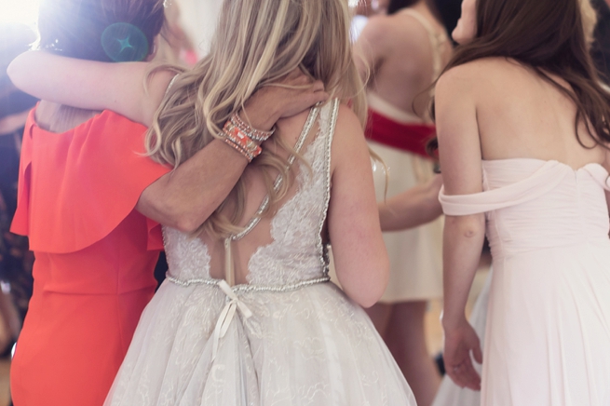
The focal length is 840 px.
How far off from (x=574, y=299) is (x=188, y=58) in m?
3.45

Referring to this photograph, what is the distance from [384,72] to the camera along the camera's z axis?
2.56 metres

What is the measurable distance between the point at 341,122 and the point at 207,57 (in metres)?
0.26

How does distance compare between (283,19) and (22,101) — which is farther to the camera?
(22,101)

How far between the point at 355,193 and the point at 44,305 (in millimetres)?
663

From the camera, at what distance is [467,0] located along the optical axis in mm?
1816

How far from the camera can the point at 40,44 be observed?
1.64m

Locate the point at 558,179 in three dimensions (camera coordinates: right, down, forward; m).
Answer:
(0.51, -0.05, 1.67)

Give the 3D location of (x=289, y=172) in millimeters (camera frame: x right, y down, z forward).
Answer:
(-27, -52, 1413)

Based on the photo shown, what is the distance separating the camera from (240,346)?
1.42m

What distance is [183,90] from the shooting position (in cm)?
145

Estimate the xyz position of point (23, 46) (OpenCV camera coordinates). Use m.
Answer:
(-0.91, -0.51, 2.68)

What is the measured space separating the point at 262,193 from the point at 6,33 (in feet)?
5.25

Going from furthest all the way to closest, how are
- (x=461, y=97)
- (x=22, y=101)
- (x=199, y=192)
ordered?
1. (x=22, y=101)
2. (x=461, y=97)
3. (x=199, y=192)

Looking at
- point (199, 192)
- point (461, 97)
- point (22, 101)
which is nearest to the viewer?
point (199, 192)

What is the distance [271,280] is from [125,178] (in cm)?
31

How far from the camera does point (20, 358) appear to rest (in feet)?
5.40

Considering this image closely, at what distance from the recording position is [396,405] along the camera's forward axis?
1451 mm

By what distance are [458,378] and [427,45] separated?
107 cm

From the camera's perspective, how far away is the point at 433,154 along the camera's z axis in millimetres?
2134

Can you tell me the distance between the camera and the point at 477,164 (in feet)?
5.52

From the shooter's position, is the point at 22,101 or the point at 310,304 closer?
the point at 310,304
